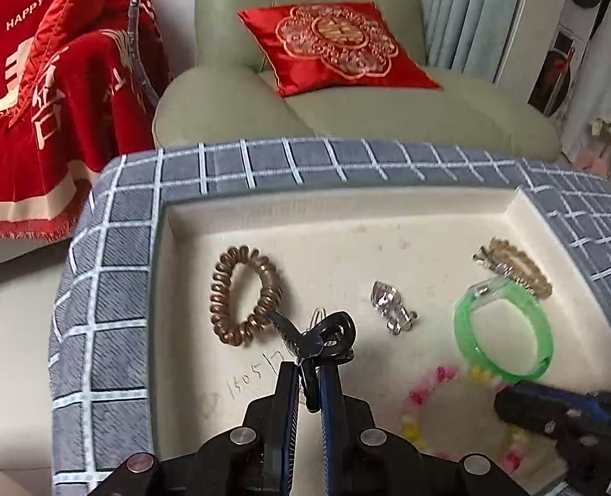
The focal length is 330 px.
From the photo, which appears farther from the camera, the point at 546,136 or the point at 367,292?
the point at 546,136

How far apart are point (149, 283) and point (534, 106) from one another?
5.976 feet

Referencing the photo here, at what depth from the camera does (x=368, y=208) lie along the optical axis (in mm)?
235

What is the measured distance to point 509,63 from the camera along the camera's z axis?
91.5 centimetres

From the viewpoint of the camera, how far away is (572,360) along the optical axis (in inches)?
6.82

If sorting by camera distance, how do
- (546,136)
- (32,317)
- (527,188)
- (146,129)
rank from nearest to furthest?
(527,188) → (146,129) → (546,136) → (32,317)

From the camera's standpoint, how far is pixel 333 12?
73.5 cm

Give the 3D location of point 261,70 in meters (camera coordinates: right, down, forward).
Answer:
(-0.124, -0.511, 0.847)

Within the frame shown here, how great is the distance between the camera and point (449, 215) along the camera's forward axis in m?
0.257

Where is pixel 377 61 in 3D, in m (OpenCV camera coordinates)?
(0.171, -0.459, 0.707)

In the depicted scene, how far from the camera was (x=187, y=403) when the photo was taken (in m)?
0.142

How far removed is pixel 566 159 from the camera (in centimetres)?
181.5

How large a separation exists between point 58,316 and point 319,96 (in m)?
0.617

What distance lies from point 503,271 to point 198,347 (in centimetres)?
21.2

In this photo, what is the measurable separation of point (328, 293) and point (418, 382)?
0.073 metres

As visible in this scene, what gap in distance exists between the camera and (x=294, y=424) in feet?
0.282

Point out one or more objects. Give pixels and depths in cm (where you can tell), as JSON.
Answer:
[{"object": "brown spiral hair tie", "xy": [245, 296]}, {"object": "cream tray", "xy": [359, 235], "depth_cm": 23.0}, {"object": "black hair clip", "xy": [330, 335], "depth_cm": 13.0}, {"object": "red cushion", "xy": [338, 45], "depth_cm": 68.8}]

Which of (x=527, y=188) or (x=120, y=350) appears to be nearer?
(x=120, y=350)
